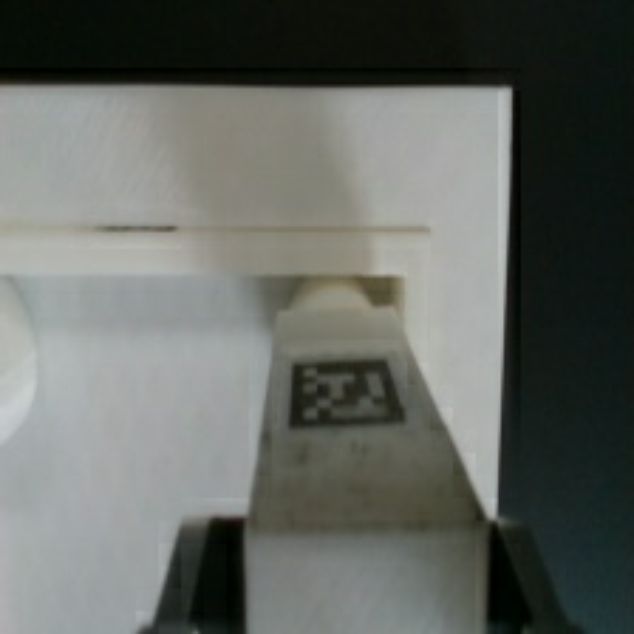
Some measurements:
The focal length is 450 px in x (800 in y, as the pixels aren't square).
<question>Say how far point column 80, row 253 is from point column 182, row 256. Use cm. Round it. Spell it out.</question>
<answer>Three centimetres.</answer>
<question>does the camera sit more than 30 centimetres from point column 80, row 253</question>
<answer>No.</answer>
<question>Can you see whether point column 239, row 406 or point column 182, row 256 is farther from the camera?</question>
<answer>Point column 239, row 406.</answer>
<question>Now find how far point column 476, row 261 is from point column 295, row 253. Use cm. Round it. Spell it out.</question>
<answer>Five centimetres.</answer>
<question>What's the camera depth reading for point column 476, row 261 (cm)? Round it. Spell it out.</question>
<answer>Twelve centimetres.</answer>
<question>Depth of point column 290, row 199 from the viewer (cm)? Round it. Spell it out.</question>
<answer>Twelve centimetres.</answer>
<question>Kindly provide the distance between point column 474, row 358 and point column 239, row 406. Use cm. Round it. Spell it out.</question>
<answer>Seven centimetres.</answer>
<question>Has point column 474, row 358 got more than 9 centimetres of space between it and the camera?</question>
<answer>Yes.</answer>
